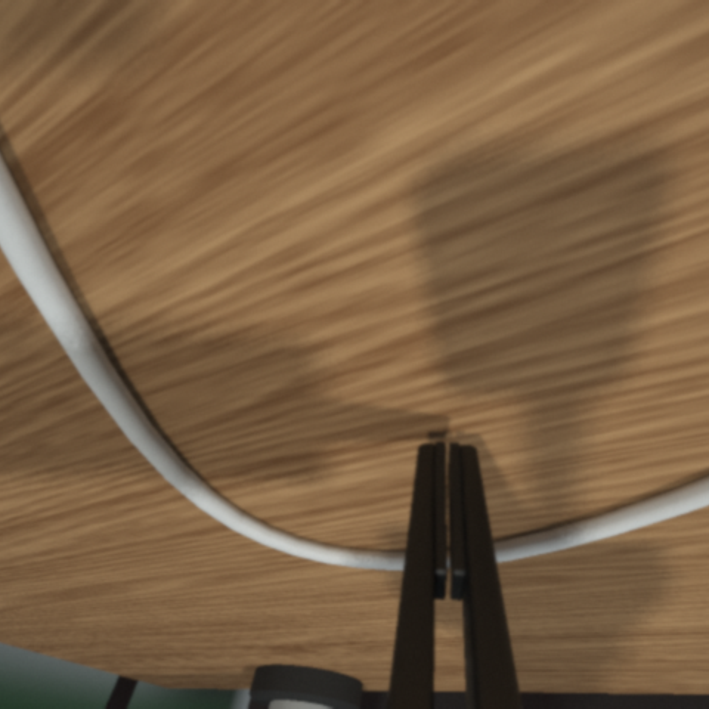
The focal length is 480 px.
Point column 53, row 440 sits 0.12 m from the gripper's fingertips.
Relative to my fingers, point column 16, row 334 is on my left.
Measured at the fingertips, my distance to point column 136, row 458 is 0.10 m.
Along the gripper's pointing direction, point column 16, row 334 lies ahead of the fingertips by 0.01 m.
